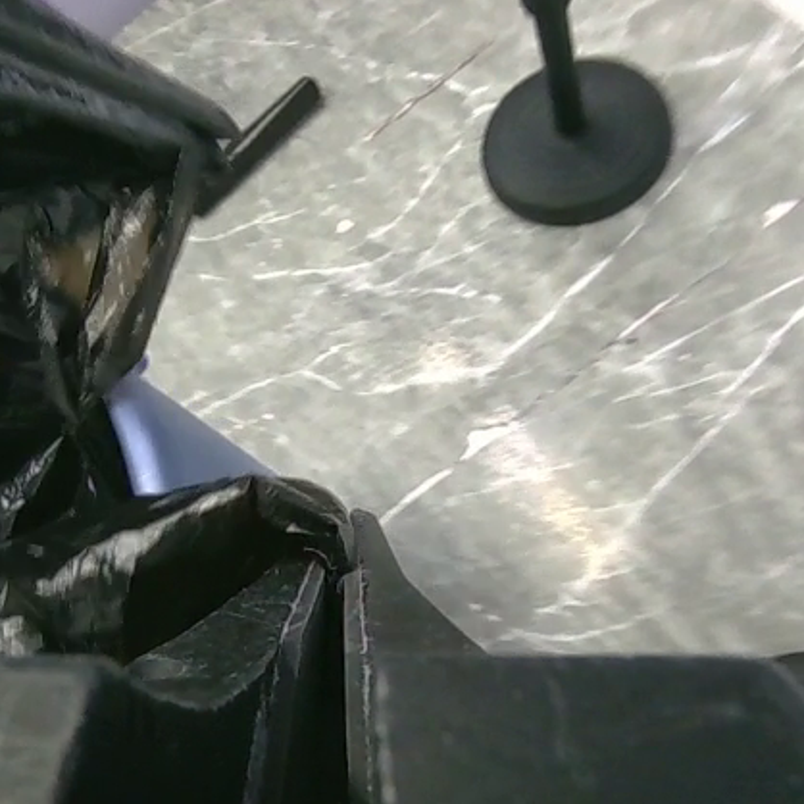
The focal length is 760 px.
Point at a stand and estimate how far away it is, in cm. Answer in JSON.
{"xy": [577, 145], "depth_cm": 43.5}
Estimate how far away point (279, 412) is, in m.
0.47
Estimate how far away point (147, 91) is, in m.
0.15
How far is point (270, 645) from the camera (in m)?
0.08
